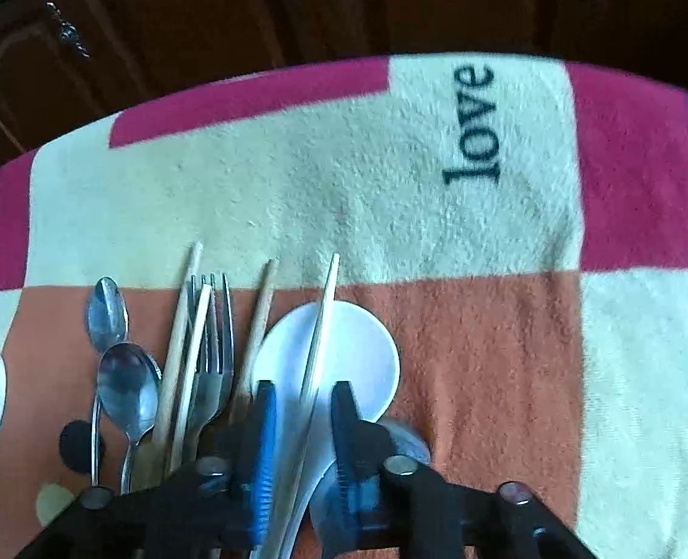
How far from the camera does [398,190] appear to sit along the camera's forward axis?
15.2 cm

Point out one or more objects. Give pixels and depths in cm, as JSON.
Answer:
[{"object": "fork", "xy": [212, 347], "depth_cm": 14.8}, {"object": "white spoon", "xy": [346, 354], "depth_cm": 13.4}, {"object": "chopstick", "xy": [323, 328], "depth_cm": 13.6}]

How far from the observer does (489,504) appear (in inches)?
2.76

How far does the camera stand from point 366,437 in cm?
9.0

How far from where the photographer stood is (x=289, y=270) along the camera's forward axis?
0.163 m

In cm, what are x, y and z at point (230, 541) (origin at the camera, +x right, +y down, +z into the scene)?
(-2.1, 5.2, 5.9)

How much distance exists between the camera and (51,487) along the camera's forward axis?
12.7 centimetres

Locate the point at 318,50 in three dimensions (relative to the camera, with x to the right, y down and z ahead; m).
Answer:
(-0.029, -0.352, 0.502)

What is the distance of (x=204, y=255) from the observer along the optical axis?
0.566 ft

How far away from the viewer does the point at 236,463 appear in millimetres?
78

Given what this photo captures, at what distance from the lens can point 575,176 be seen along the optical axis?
0.134m

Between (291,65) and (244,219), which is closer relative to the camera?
(244,219)

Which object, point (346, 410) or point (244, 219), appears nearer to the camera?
point (346, 410)

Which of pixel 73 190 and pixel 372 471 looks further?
pixel 73 190

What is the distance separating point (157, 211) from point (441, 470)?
17.8 cm

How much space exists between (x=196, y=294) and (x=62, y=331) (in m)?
0.104

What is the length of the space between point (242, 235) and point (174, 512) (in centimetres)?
13.1
